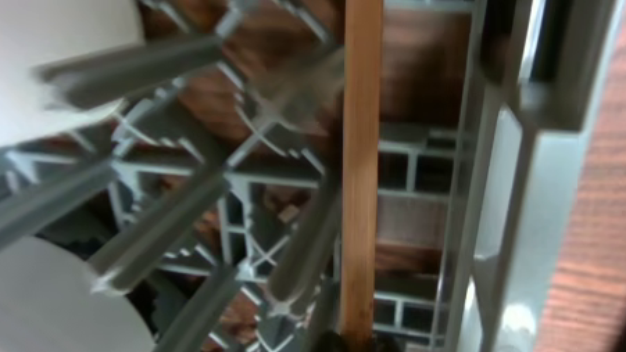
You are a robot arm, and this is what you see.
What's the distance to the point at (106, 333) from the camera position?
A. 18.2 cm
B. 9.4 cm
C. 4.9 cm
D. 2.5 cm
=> A
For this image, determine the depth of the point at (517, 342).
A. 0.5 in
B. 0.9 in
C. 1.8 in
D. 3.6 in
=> D
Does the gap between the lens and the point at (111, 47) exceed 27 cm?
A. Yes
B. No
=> B
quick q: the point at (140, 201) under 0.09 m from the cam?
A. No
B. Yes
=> A
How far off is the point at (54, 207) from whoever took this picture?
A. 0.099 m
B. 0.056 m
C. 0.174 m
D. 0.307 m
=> C
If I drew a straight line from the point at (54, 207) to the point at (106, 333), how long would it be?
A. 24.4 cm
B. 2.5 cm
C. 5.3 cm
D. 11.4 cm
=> C
